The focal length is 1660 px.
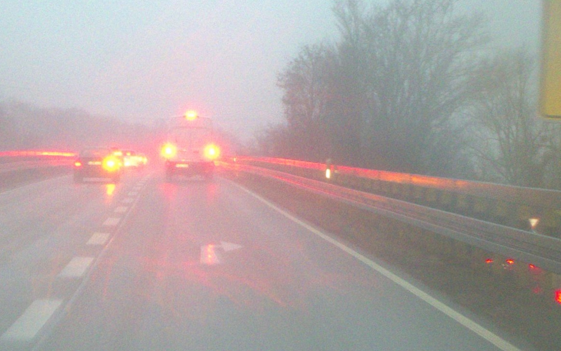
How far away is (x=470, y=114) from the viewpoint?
63.4 feet

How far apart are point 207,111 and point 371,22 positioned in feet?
159

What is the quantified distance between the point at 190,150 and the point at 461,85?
48458 mm

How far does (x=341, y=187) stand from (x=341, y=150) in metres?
0.85

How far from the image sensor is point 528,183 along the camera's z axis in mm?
19261

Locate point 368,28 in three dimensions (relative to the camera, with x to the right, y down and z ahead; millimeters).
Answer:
(1020, -1696, 19321)

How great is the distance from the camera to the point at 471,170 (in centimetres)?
1937

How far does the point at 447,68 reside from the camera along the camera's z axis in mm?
19451

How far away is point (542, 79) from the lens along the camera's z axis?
19.2 meters

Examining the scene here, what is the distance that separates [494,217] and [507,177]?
52 centimetres

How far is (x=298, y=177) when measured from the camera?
37.9 metres

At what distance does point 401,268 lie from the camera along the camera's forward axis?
20.2 metres

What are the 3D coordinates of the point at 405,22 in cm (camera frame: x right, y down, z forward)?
(146, -178, 1945)

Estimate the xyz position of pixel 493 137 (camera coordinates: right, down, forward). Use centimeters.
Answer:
(247, -44, 1927)

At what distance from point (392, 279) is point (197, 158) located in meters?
48.3

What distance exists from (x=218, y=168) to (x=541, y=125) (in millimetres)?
48674

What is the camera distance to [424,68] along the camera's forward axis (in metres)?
19.4

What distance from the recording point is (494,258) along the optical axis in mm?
19334
